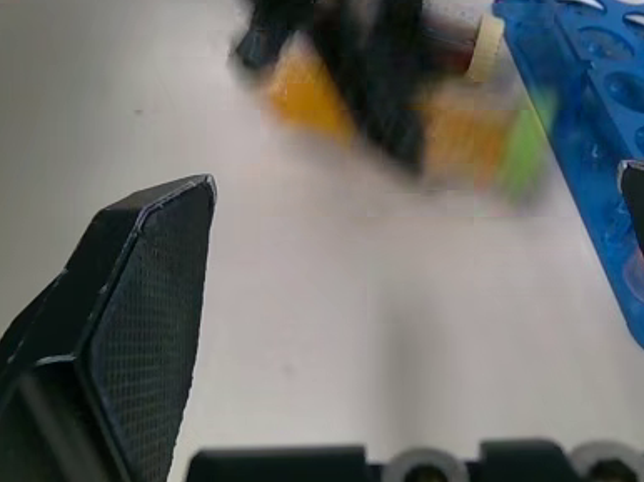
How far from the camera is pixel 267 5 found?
0.737 ft

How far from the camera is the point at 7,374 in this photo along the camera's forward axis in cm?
6.2

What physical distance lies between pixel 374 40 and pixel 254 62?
43mm

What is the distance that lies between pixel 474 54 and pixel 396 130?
0.322 ft

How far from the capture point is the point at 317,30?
22.6 cm

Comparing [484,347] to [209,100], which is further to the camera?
[209,100]

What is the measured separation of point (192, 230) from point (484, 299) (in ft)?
0.553

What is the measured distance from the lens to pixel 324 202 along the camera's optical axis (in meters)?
0.259

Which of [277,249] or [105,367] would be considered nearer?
[105,367]

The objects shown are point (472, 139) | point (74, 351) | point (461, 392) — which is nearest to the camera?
point (74, 351)

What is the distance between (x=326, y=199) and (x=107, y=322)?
0.196 m

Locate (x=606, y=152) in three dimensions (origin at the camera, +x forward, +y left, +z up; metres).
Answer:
(0.271, -0.121, 0.037)

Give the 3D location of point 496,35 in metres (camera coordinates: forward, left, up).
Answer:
(0.311, -0.085, 0.100)

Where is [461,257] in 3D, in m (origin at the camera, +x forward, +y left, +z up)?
(0.253, -0.054, -0.006)

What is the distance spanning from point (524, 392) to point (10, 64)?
25.0 centimetres

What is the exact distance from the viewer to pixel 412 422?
0.209 metres

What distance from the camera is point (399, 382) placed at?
21.7 cm

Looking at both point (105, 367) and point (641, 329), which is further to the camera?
point (641, 329)

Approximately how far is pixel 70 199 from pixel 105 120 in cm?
4.4

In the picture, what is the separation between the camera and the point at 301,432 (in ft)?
0.664

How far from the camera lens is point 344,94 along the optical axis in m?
0.239

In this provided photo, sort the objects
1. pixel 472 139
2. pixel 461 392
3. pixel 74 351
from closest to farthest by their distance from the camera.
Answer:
pixel 74 351 → pixel 461 392 → pixel 472 139

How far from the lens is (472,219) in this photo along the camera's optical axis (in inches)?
10.47
